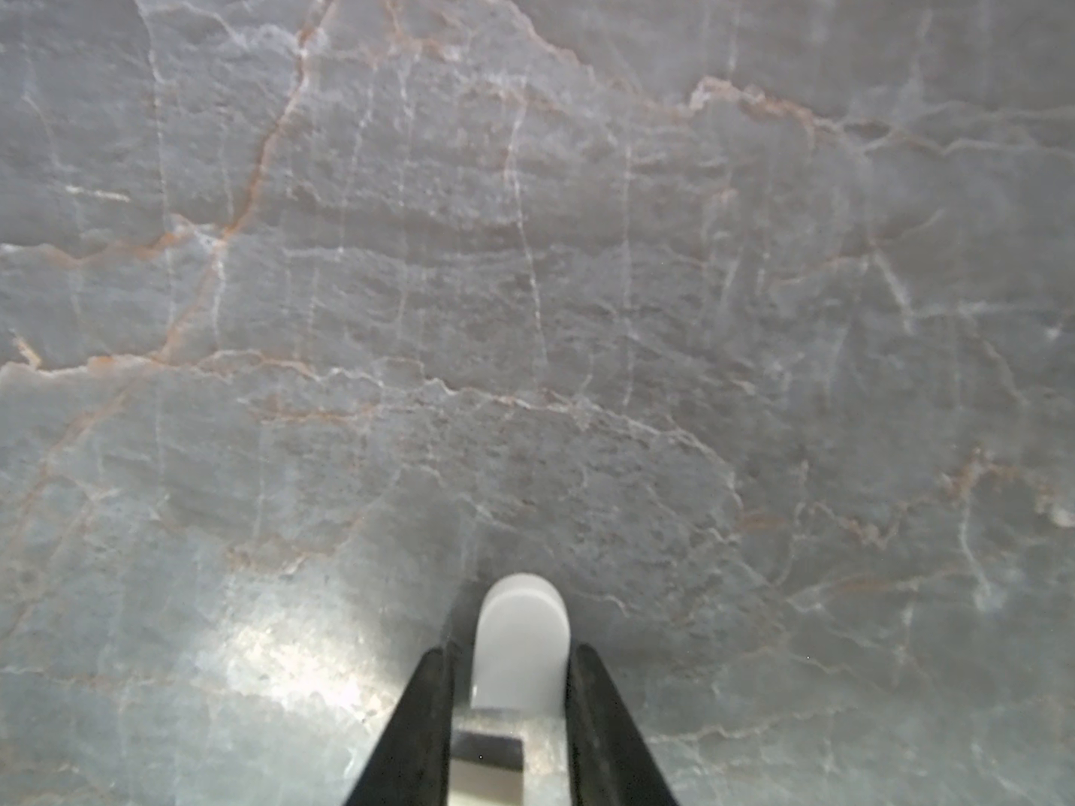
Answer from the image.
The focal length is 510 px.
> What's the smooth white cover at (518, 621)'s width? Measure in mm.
I'd estimate 17 mm.
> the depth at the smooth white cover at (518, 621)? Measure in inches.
About 4 in from the camera.
